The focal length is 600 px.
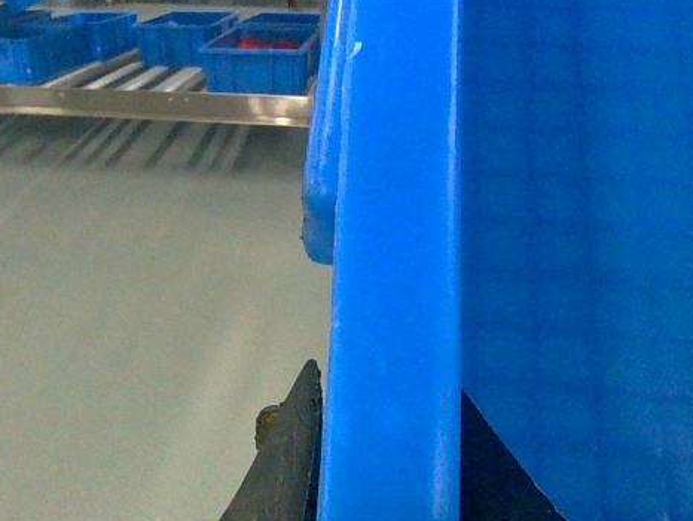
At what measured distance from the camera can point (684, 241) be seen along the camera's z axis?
24.1cm

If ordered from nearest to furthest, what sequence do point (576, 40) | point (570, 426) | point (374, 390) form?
point (374, 390) → point (570, 426) → point (576, 40)

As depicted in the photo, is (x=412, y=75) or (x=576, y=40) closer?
(x=412, y=75)

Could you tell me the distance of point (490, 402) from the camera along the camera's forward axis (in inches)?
9.06

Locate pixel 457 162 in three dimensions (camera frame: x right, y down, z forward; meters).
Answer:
(0.014, -0.012, 0.075)

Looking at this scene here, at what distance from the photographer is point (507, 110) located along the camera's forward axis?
10.08 inches

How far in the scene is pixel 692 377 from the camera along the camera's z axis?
8.87 inches

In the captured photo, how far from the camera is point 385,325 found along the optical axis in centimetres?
7.0

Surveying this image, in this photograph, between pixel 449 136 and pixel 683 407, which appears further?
pixel 683 407

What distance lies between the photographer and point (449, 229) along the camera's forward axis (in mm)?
72

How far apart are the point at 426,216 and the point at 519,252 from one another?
0.176m

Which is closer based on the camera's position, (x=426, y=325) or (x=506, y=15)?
(x=426, y=325)

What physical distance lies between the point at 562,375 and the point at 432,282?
175 millimetres

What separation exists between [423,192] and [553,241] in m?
0.180

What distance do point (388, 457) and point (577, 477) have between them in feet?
0.590

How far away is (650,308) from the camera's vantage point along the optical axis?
23.2 centimetres

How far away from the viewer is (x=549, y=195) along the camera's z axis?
24.5 cm

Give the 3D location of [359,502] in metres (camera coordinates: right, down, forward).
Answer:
(0.001, 0.026, 0.065)

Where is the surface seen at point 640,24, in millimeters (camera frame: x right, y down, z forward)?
(126, -102, 263)

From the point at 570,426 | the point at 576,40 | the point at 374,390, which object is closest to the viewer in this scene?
the point at 374,390

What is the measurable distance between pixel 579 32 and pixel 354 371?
0.244m

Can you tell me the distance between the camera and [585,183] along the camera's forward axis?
0.246 metres

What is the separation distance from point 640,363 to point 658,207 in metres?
0.064
